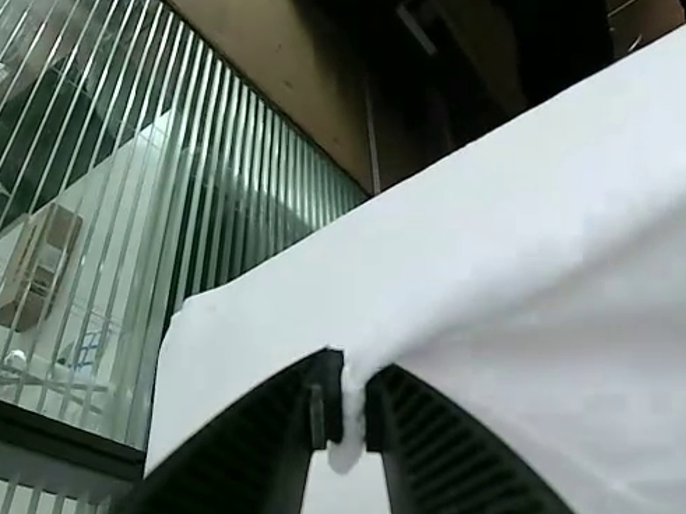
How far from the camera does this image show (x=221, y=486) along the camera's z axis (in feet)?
0.307

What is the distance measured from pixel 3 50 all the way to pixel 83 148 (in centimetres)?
17.9

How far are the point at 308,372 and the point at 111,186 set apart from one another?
102.3 centimetres

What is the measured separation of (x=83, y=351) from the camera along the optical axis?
887mm

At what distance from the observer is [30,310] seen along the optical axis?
2.807 ft

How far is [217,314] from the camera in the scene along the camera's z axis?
2.403 ft

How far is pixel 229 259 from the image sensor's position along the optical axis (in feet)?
3.981

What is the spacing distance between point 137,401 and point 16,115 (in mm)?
471

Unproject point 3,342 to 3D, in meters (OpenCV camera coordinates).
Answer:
(-0.415, 0.106, 0.800)

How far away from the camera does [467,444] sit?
101mm

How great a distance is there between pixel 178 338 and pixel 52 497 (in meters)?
0.216

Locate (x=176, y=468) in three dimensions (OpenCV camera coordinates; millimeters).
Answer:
(-25, 32, 96)

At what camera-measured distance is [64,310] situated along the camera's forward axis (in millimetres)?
900

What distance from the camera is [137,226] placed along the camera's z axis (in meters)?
1.083

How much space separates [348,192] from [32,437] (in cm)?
118.1

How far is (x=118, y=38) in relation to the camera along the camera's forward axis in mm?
1230

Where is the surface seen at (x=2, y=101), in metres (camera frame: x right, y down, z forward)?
(-0.503, -0.230, 0.978)
